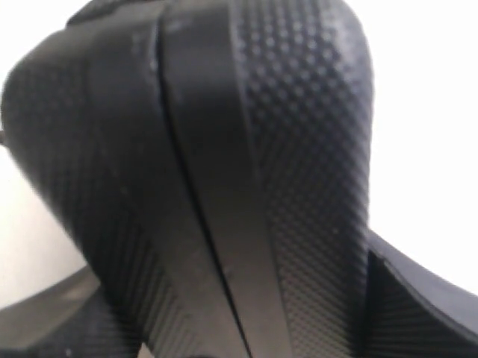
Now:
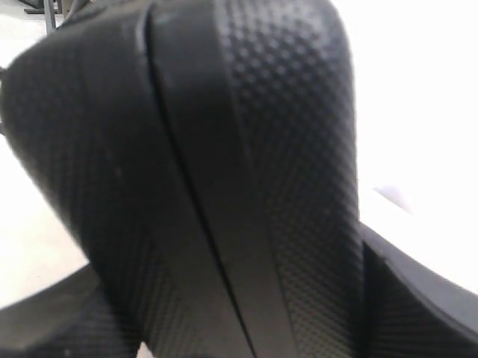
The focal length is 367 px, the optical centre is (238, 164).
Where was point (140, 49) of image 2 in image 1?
moved
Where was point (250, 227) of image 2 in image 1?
moved
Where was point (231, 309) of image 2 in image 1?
on the gripper
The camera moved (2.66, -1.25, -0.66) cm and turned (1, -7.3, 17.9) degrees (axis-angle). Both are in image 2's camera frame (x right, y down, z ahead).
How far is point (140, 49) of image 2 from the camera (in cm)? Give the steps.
Match in image 1: it moved, so can't triangulate
Depth ≈ 5.3 cm
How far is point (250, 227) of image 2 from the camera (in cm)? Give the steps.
Match in image 1: it moved, so can't triangulate
Depth ≈ 6.8 cm
